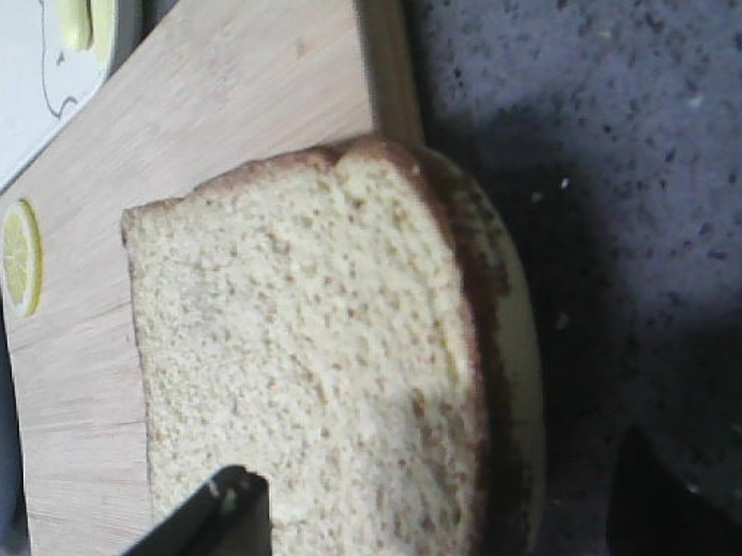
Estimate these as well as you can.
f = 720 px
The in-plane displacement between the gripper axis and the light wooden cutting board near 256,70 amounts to 5 cm to the left and 6 cm up.
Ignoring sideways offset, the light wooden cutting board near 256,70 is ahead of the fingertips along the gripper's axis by 11 cm.
